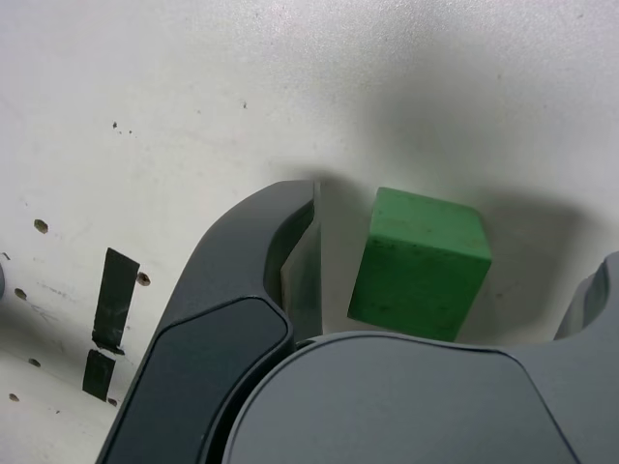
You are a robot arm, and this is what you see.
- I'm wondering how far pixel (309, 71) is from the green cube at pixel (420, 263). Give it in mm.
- 81 mm.
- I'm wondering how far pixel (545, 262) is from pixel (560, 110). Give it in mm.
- 61 mm.
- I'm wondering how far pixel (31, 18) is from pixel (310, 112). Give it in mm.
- 124 mm.
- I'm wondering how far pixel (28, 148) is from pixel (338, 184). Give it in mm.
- 160 mm.
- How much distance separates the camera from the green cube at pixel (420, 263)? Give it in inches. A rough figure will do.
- 5 in.
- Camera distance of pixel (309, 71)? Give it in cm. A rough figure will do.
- 14 cm.
